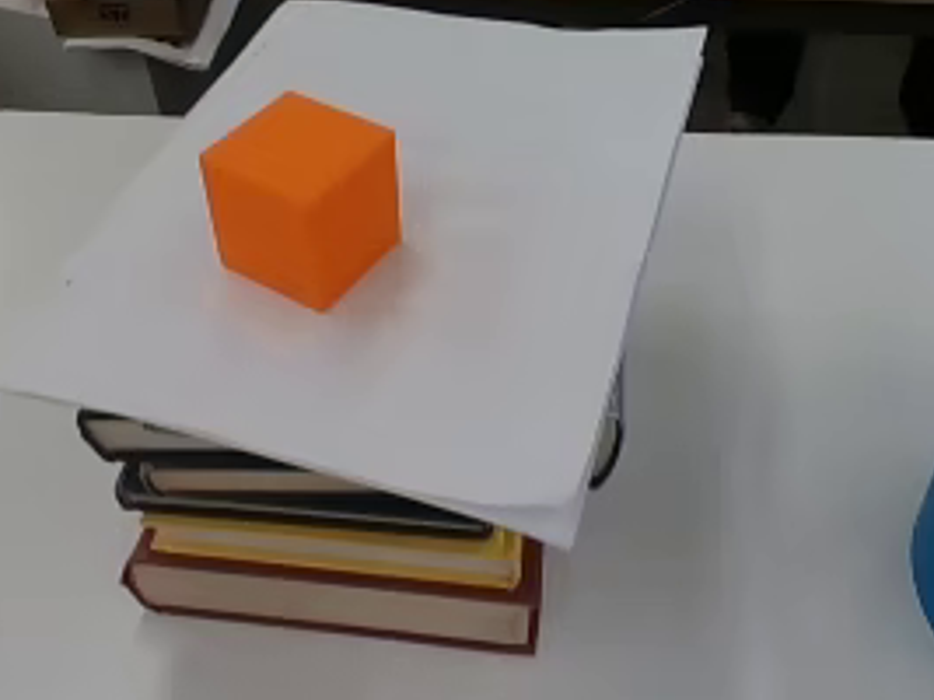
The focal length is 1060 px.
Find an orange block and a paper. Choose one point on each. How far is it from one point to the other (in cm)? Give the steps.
Orange block: pixel (299, 183), depth: about 35.5 cm
Paper: pixel (449, 386), depth: about 34.8 cm
Difference across the image: about 8.4 cm
Depth difference = 35.5 - 34.8 = 0.7 cm
Total distance = sqrt(difference across the image^2 + depth difference^2) = sqrt(8.4^2 + 0.7^2) = 8.4 cm
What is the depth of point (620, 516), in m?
0.51
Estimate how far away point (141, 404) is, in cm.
35.2
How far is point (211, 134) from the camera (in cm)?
47.0
